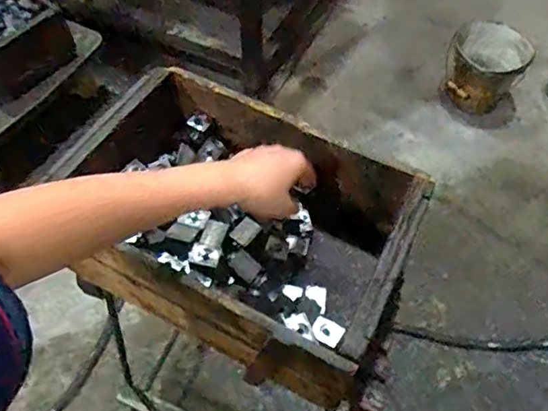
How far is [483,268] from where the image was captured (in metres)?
1.46

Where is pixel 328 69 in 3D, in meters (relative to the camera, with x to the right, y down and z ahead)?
(0.206, -0.515, 1.970)

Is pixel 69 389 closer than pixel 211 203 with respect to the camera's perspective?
No

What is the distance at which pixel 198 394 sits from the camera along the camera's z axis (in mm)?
1252

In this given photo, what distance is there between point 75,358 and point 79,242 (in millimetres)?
1041

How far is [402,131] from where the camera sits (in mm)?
1684

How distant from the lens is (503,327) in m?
1.36

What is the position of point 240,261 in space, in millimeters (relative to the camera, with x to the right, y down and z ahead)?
(-36, 60, 575)

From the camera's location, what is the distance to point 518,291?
142.1 centimetres

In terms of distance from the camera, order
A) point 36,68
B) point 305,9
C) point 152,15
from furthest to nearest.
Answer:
point 305,9, point 152,15, point 36,68

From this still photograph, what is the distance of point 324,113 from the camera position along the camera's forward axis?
5.585 ft

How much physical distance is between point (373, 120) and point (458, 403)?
0.97 meters

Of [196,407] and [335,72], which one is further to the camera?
[335,72]

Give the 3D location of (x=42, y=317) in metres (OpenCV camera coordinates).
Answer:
(-0.571, 0.273, 1.338)

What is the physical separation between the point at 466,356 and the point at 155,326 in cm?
78.0

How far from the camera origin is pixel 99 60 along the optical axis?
6.353 feet

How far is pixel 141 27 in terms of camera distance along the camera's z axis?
1871mm

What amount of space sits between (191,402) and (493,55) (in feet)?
4.69

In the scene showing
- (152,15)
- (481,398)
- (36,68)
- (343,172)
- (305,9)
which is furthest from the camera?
(305,9)

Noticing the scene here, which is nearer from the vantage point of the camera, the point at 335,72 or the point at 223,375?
the point at 223,375

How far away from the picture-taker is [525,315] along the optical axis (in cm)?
138.4

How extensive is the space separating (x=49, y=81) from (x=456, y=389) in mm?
1453

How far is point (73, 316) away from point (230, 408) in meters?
0.46
